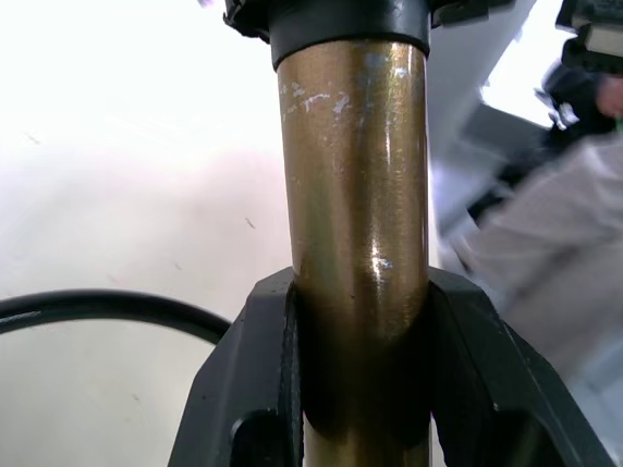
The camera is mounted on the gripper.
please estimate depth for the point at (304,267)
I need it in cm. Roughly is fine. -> Approximately 8 cm.
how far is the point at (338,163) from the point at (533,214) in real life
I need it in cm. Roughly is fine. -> Approximately 98 cm.
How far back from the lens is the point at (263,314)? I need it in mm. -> Approximately 72 mm.
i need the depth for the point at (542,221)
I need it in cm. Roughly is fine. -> Approximately 91 cm.
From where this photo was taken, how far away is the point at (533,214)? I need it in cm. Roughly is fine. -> Approximately 92 cm.
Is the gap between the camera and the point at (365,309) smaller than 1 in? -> No.
